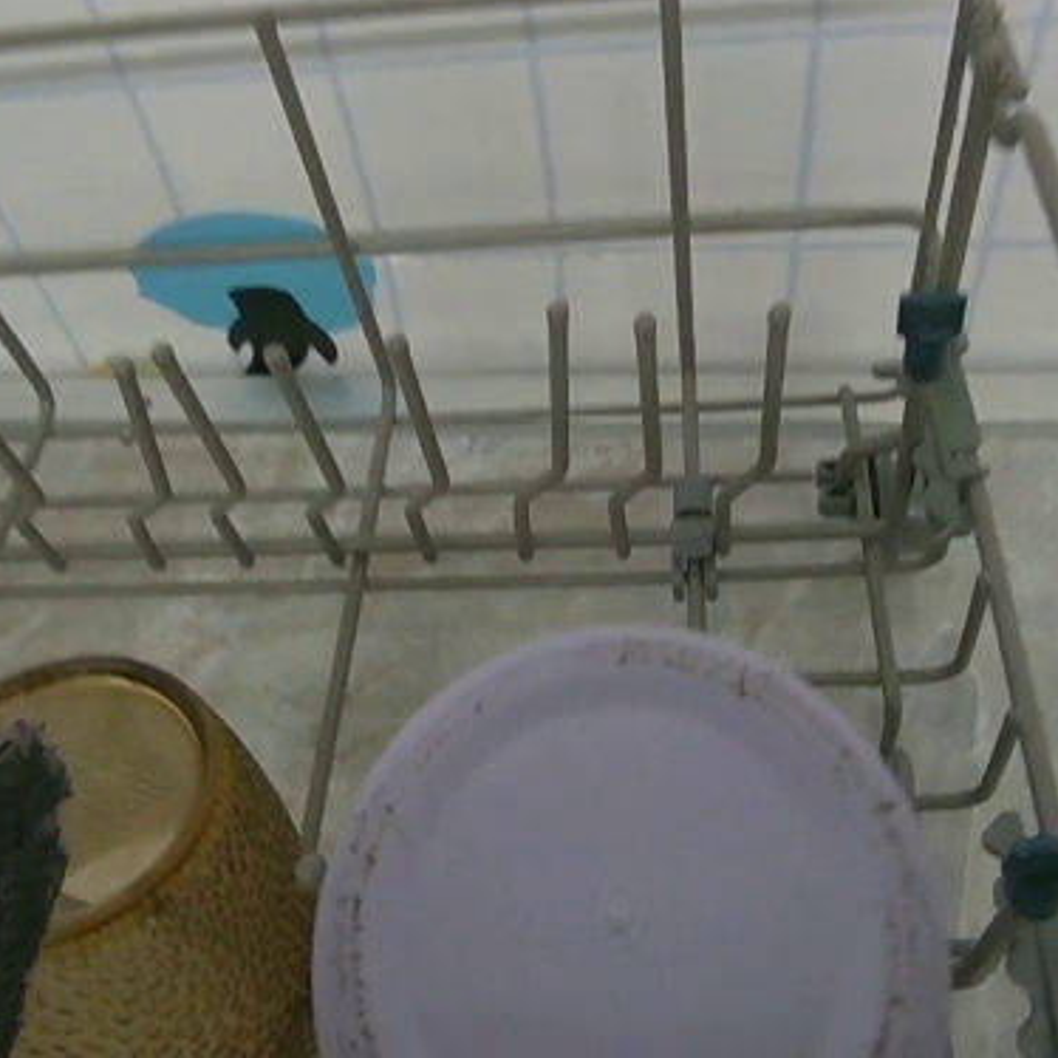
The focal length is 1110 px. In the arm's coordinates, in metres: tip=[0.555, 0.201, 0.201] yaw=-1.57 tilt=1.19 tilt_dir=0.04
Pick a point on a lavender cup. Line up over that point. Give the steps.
Lavender cup: pixel (635, 861)
Spot straight below the gripper: (614, 846)
Gap right in the picture ~ 0.001 m
Gap up in the picture ~ -0.002 m
Picture right, in the arm's axes = (cos(yaw), sin(yaw)) = (cos(-1.57), sin(-1.57)) = (0.001, -1.000)
Picture up, in the arm's axes = (-sin(yaw), cos(yaw)) = (1.000, 0.001)
Move = gap right * picture right + gap up * picture up = 0.001 * (0.001, -1.000) + (-0.002) * (1.000, 0.001) = (-0.002, -0.001) m
New position = tip + move = (0.555, 0.201) + (-0.002, -0.001) = (0.553, 0.200) m
Distance to move = sqrt((-0.002)**2 + (-0.001)**2) = 0.002 m
Lined up already (within 0.02 m)? 0.002 < 0.02, so yes
